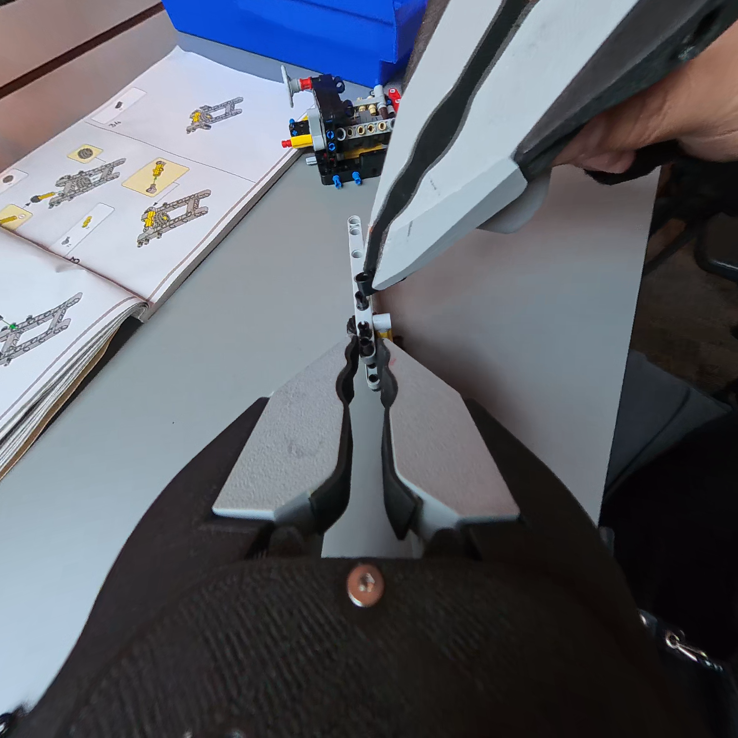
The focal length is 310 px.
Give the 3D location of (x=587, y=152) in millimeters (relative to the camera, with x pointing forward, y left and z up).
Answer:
(104, -73, 73)

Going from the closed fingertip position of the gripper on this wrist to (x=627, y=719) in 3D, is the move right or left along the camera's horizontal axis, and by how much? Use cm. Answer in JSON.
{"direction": "right", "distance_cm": 3.2}

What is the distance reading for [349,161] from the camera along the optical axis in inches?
9.93

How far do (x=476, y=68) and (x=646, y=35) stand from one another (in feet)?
0.153

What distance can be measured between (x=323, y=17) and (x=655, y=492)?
48.3cm

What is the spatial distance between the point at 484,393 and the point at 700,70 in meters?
0.138

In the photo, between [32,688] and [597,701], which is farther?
[32,688]

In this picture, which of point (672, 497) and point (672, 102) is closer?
point (672, 102)

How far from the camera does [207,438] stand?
0.167 meters

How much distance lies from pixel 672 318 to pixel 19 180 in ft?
4.897

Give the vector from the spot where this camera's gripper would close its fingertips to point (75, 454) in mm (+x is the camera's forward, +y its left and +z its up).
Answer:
(10, 154, -60)

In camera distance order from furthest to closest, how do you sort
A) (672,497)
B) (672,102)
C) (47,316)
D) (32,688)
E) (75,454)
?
1. (672,497)
2. (47,316)
3. (75,454)
4. (32,688)
5. (672,102)

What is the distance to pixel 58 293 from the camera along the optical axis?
19.1 centimetres

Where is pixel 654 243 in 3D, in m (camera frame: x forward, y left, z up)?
(1.107, -1.019, 0.447)

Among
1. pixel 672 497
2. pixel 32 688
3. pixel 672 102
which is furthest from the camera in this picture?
pixel 672 497

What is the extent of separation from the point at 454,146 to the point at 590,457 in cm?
16.4

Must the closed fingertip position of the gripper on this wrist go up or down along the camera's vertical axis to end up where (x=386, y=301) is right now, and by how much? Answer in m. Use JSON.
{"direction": "up", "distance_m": 0.030}

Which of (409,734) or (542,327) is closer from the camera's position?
(409,734)

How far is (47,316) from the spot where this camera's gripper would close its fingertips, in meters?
0.196

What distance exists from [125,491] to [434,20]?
0.238 metres

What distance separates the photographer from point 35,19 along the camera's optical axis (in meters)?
0.362

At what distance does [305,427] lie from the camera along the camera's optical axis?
8.5 cm

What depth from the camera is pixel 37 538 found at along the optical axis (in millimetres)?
147

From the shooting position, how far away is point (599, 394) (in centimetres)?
18.0

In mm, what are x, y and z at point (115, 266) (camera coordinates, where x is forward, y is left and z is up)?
(210, 172, 69)

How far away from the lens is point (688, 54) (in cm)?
7.1

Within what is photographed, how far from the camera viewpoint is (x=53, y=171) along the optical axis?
0.808 feet
